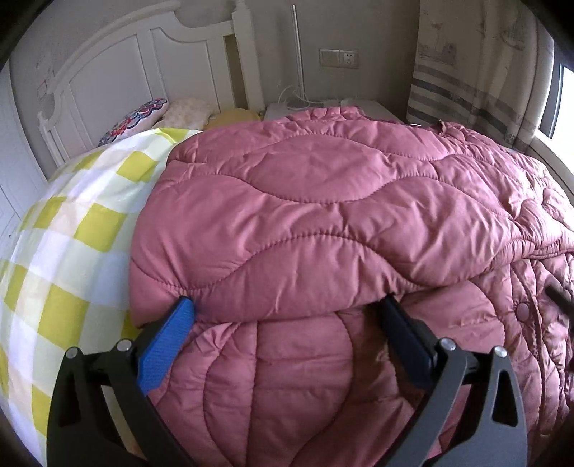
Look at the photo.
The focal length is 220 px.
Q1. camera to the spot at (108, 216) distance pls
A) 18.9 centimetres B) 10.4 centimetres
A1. A) 18.9 centimetres

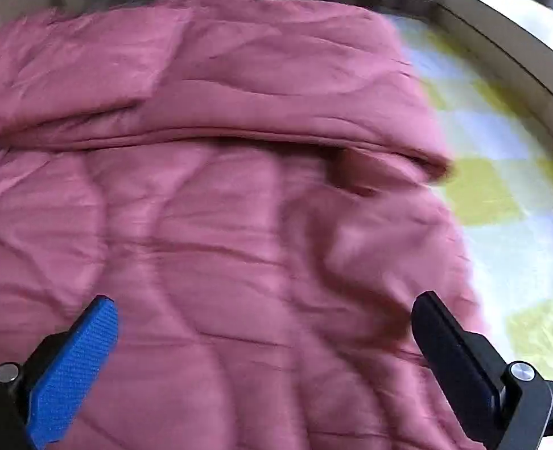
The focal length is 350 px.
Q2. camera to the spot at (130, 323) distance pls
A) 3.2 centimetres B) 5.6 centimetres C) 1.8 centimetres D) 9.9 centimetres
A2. D) 9.9 centimetres

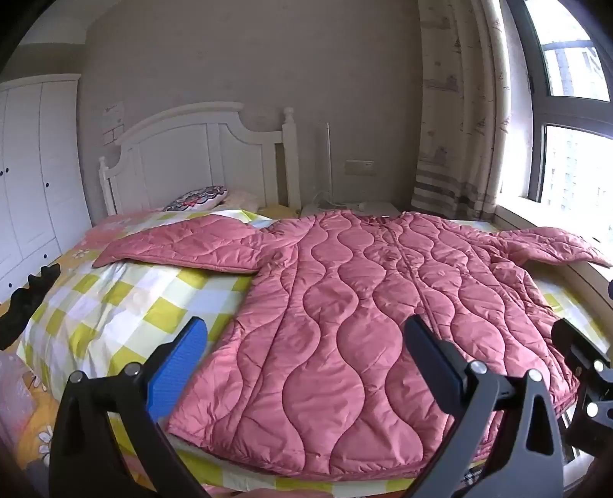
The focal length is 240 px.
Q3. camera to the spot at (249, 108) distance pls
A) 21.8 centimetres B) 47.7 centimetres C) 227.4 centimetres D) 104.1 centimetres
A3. D) 104.1 centimetres

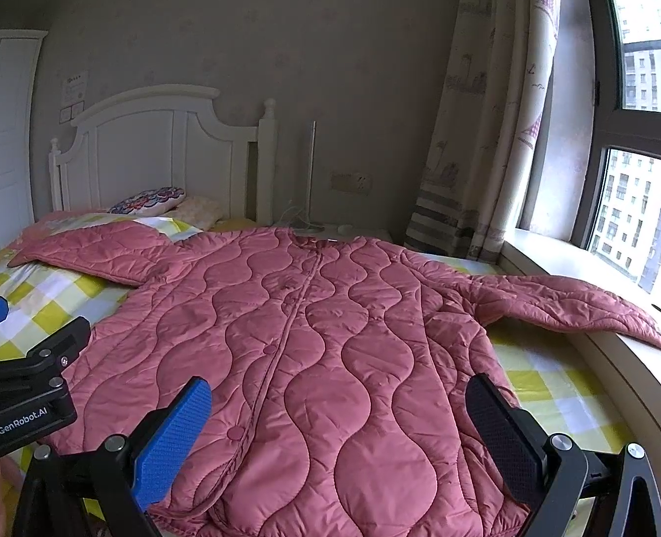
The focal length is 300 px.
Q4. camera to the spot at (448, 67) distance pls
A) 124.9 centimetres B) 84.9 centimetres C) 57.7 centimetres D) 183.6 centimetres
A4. B) 84.9 centimetres

